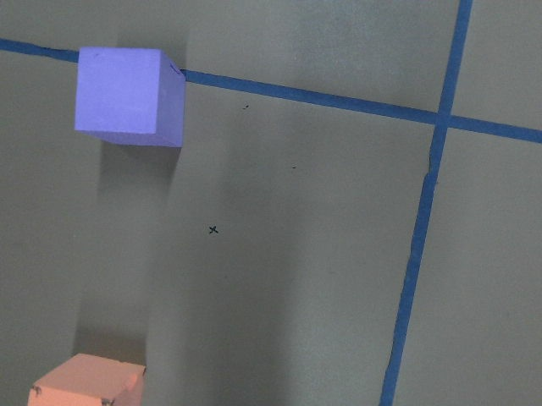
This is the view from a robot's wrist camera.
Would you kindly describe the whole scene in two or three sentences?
A plain grey surface is marked with blue lines that cross towards the upper right. A purple block sits at the upper left, and a salmon-orange block is partly cut off at the lower left. A small dark x-shaped mark and a couple of dark specks are also on the surface.

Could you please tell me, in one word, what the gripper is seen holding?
Nothing

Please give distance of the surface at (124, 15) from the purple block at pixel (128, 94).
Approximately 4.3 inches

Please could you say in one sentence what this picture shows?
The picture shows a purple block and a partly visible salmon-orange block on a grey surface marked with crossing blue lines.

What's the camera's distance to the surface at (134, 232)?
Approximately 13.0 inches

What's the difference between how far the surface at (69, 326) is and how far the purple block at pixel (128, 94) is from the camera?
Approximately 2.4 inches

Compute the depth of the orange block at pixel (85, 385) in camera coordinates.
Approximately 11.1 inches

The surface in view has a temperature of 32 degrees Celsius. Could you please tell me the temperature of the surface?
32 degrees Celsius

